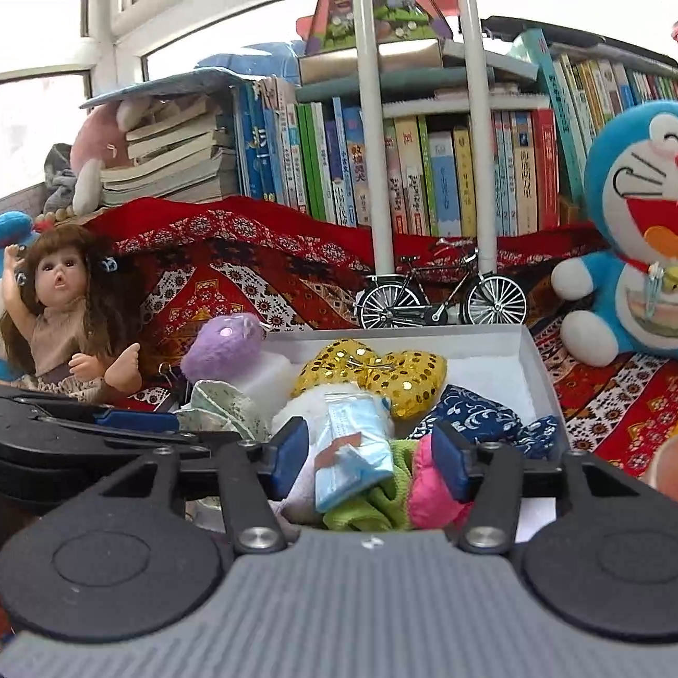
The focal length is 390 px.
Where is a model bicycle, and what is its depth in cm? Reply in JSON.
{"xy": [394, 300], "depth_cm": 40.2}
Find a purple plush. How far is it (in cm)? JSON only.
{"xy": [228, 342], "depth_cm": 26.7}
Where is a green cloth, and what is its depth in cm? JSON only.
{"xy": [379, 509], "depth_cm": 16.2}
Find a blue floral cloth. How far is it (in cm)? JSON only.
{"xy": [477, 418], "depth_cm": 23.2}
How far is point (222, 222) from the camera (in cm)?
39.1
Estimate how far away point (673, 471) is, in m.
0.106
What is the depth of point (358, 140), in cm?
38.9
